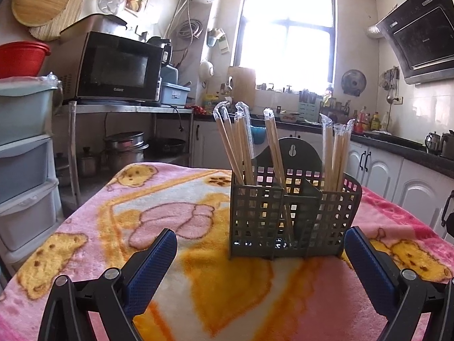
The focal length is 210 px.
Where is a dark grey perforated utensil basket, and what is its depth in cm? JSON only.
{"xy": [322, 216], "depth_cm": 26.2}
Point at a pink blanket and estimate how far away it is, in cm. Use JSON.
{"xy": [297, 324], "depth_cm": 16.6}
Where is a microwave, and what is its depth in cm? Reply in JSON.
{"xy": [95, 71], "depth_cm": 50.1}
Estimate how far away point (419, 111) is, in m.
1.228
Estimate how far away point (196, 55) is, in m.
1.679
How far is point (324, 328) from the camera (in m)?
0.159
